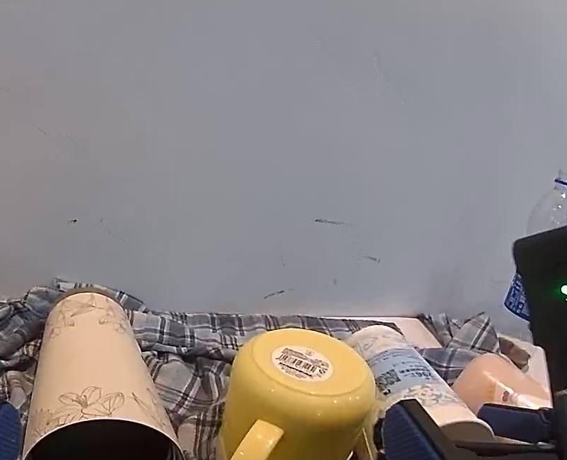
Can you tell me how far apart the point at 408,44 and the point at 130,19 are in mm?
283

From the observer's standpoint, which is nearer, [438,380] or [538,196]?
[438,380]

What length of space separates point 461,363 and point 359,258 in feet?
0.543

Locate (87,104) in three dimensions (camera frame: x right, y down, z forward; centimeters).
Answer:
(-16.3, -11.2, 33.8)

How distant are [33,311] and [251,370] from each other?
0.216m

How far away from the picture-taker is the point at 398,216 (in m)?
0.494

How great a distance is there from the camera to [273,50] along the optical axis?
38.3 cm

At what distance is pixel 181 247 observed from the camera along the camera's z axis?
0.411 metres

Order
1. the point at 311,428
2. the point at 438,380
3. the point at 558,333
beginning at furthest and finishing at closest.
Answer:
the point at 438,380 → the point at 311,428 → the point at 558,333

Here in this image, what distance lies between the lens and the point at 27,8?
28.9 centimetres

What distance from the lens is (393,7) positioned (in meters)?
0.410

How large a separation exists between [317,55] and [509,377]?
0.324 metres

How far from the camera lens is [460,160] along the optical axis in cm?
50.4

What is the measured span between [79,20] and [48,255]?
21.8 centimetres

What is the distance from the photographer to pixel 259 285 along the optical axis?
45.7cm

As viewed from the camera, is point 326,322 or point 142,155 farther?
point 326,322

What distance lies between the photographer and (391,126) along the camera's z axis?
453mm

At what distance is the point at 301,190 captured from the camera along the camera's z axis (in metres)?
0.439

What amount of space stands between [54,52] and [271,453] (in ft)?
1.131

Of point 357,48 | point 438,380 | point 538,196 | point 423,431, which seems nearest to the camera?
point 423,431

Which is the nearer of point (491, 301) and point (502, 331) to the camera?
point (502, 331)

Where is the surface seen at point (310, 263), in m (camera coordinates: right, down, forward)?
(0.030, 0.035, 0.472)

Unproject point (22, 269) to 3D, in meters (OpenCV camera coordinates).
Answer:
(-0.242, 0.033, 0.355)
